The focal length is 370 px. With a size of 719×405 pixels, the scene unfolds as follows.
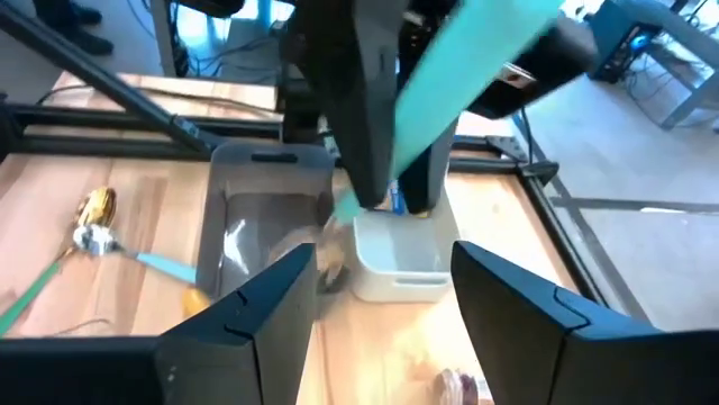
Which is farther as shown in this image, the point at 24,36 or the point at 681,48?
the point at 681,48

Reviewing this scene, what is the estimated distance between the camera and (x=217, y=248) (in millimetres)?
424

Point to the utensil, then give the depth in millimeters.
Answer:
(449, 83), 97 millimeters

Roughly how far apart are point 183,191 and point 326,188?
183 mm

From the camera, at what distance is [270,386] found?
67 millimetres

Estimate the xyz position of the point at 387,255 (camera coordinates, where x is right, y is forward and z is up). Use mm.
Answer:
(37, 461, -69)

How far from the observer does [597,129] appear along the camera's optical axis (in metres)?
2.49

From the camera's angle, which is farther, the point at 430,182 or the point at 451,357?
the point at 451,357

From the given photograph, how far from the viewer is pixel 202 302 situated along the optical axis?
380mm

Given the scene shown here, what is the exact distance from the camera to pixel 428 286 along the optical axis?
386 mm

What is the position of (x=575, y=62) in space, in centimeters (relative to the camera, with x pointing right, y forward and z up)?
(9.7, 16.1, 6.2)

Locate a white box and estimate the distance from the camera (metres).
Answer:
(399,253), 0.467 metres

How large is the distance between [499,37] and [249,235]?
40.5cm

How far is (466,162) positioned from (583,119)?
8.071 feet

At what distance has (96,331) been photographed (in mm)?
343

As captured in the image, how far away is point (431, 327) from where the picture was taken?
41.6 cm

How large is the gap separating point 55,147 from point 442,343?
1.734ft

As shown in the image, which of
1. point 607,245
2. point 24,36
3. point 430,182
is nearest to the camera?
point 430,182

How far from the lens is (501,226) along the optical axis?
539mm
